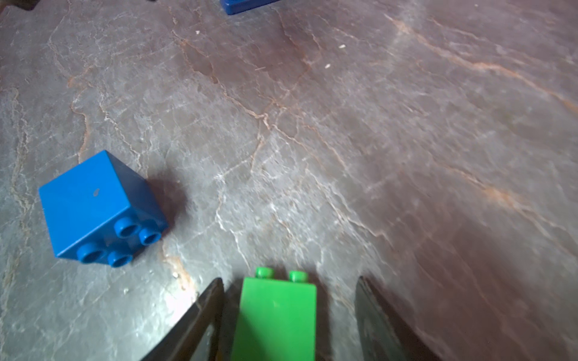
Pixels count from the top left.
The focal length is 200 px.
Lateral shift needed to align the end effector with the green brick at pixel (277,319) in inches?
=> 0.1 inches to the left
Depth reading at the green brick at pixel (277,319)?
a. 3.2 inches b. 1.9 inches
=> a.
